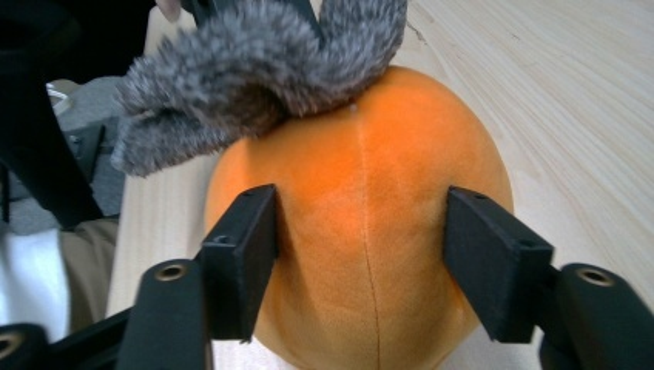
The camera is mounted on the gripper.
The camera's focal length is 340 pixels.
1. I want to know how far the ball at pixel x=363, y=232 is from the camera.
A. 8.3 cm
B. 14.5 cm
A
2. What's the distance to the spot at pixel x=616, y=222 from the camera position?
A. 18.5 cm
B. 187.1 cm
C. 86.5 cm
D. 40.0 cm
A
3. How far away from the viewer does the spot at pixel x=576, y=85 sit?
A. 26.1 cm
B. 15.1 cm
A
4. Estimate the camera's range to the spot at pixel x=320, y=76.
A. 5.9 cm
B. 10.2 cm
B
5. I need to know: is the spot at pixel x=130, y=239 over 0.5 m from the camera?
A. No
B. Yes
A
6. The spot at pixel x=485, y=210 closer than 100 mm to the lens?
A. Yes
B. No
A
